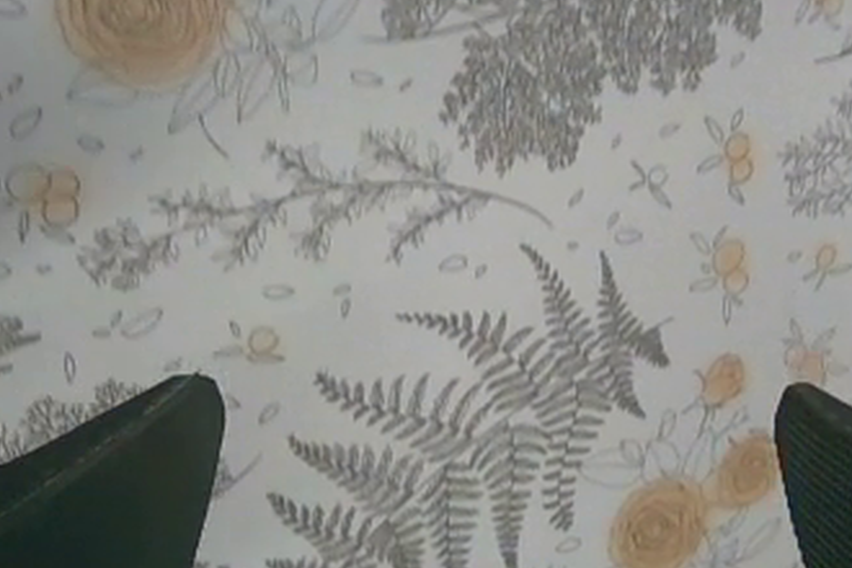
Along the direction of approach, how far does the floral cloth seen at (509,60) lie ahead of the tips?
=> around 15.1 centimetres
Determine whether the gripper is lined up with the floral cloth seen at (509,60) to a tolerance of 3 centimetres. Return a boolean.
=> false
